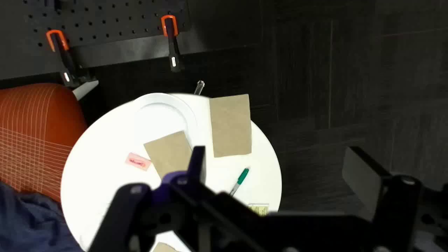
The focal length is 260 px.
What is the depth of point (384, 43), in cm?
145.5
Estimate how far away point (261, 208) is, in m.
0.777
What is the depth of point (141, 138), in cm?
64.9
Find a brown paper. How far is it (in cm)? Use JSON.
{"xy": [229, 107], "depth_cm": 66.0}
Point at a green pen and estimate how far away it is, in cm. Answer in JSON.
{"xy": [245, 172], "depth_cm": 72.5}
